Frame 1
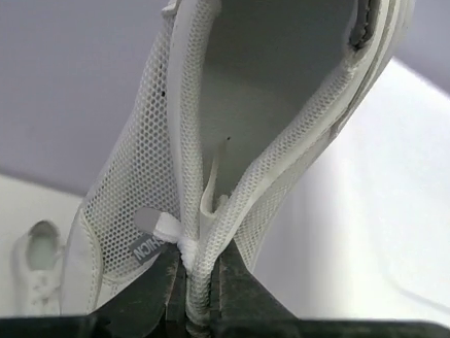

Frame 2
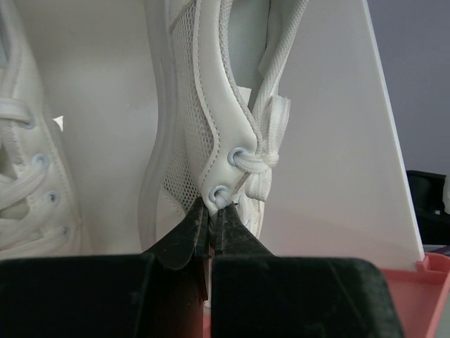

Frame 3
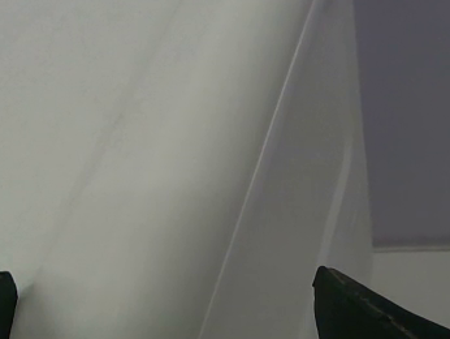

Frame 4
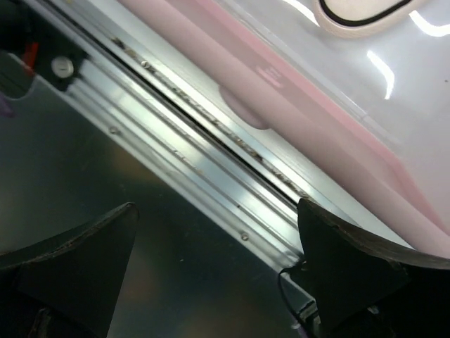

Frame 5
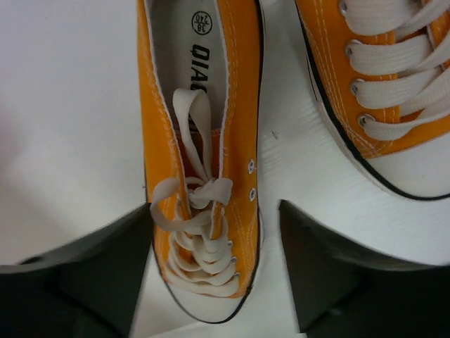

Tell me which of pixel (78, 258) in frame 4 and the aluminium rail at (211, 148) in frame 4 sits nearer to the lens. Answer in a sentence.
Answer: Out of pixel (78, 258) in frame 4 and the aluminium rail at (211, 148) in frame 4, closest to the camera is pixel (78, 258) in frame 4.
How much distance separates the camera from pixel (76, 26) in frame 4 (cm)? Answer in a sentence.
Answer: The camera depth at pixel (76, 26) in frame 4 is 35.8 centimetres.
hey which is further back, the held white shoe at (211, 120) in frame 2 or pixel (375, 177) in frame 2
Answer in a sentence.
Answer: Checking the held white shoe at (211, 120) in frame 2 against pixel (375, 177) in frame 2, the farther from the camera turns out to be pixel (375, 177) in frame 2.
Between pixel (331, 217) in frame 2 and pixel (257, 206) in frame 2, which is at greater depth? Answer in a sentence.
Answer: Between pixel (331, 217) in frame 2 and pixel (257, 206) in frame 2, the one lying at greater depth is pixel (331, 217) in frame 2.
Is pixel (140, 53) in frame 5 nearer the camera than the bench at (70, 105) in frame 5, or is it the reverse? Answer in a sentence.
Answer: Between the bench at (70, 105) in frame 5 and pixel (140, 53) in frame 5, the nearer to the camera turns out to be pixel (140, 53) in frame 5.
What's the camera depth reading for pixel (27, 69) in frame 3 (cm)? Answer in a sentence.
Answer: The camera sees pixel (27, 69) in frame 3 at a depth of 21.9 centimetres.
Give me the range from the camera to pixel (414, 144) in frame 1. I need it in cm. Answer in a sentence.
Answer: The range from the camera to pixel (414, 144) in frame 1 is 40.4 centimetres.
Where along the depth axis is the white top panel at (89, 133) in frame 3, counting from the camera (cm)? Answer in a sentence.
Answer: The depth of the white top panel at (89, 133) in frame 3 is 18.1 centimetres.
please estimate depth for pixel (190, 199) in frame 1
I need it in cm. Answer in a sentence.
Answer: From the look of it, pixel (190, 199) in frame 1 is 12.5 centimetres from the camera.
